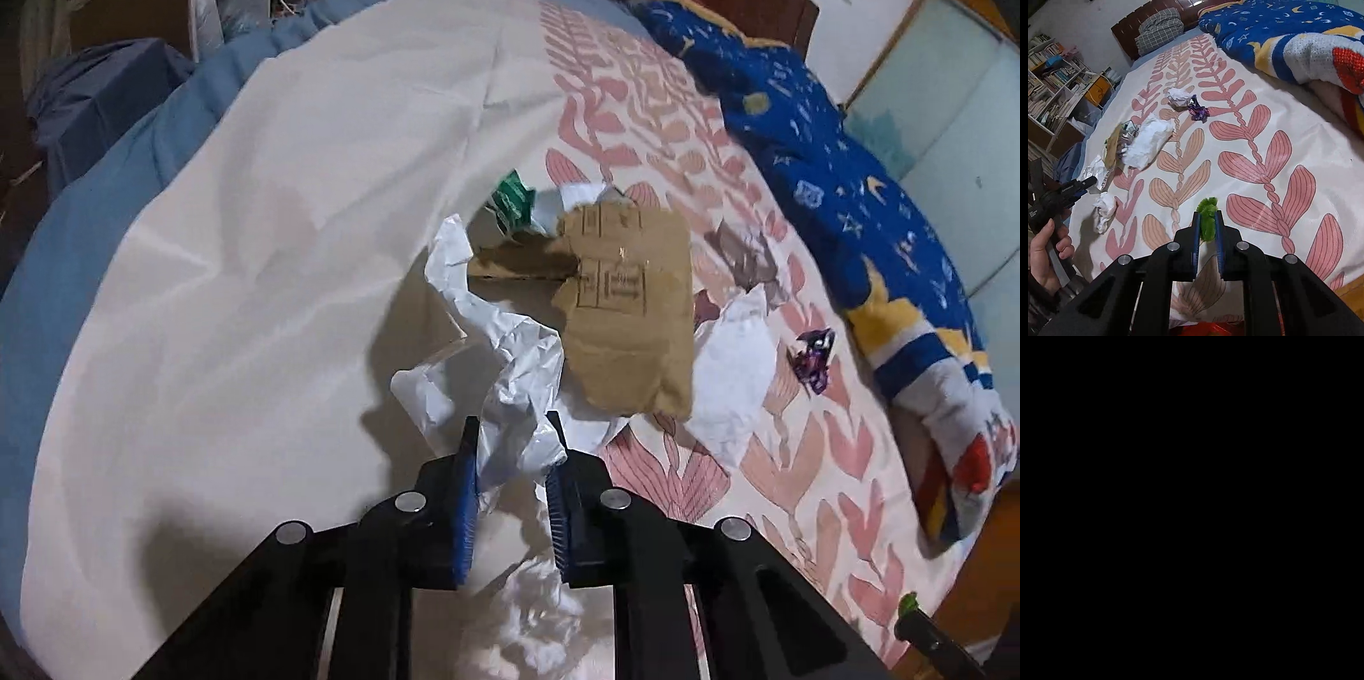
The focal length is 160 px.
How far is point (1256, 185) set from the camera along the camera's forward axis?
17.5 centimetres

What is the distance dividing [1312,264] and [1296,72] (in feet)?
0.86

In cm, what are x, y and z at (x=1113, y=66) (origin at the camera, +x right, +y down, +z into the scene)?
(-107.9, -130.9, 152.7)

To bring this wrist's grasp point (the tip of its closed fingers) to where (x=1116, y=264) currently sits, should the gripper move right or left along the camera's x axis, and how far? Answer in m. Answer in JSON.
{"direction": "left", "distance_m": 0.047}

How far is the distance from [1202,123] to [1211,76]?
0.696 feet

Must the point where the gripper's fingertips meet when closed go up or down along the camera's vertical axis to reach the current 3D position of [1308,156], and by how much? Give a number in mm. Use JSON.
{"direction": "up", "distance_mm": 59}

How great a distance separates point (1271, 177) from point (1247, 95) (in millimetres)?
188

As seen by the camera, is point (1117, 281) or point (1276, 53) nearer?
point (1117, 281)

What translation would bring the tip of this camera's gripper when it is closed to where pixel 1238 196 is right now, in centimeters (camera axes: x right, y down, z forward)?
(3.9, -1.1, 5.0)

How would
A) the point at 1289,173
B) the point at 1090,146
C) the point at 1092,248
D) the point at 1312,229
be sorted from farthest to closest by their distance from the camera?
the point at 1090,146, the point at 1092,248, the point at 1289,173, the point at 1312,229

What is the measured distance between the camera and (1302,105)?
7.38 inches

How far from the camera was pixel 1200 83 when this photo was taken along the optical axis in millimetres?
388

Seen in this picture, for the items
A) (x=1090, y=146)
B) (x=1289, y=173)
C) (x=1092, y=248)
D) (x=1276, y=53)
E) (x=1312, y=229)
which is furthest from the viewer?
(x=1090, y=146)

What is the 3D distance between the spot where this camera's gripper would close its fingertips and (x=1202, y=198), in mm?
69

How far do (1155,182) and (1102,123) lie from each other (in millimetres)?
535

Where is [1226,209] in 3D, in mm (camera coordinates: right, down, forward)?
(34, 46, 172)

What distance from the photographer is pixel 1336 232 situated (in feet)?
0.29

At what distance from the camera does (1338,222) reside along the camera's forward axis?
92mm

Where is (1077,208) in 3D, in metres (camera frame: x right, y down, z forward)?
(-0.378, 0.119, 0.385)

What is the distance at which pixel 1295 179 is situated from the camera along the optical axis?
0.483 feet

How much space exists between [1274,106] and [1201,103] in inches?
6.43

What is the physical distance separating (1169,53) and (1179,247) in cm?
103.9

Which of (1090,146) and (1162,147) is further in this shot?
(1090,146)

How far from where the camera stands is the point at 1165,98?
422 mm

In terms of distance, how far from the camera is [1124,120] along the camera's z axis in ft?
1.47

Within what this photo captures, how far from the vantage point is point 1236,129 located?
0.23 metres

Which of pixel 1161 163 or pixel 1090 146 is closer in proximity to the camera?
pixel 1161 163
